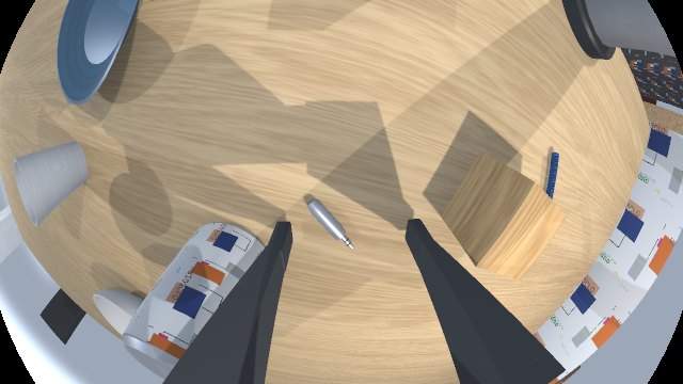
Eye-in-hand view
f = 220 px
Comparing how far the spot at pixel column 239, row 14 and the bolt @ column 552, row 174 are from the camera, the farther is the bolt @ column 552, row 174.
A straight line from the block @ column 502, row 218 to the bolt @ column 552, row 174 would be 10.3 centimetres long.
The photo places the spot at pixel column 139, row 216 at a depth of 14.9 centimetres.
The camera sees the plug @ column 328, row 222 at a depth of 14.1 centimetres.
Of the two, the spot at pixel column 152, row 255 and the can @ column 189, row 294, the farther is the spot at pixel column 152, row 255.
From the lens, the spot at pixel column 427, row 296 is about 19.0 centimetres away.
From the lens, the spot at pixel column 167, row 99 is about 11.1 centimetres away.
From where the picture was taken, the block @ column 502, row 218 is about 9.7 centimetres away.
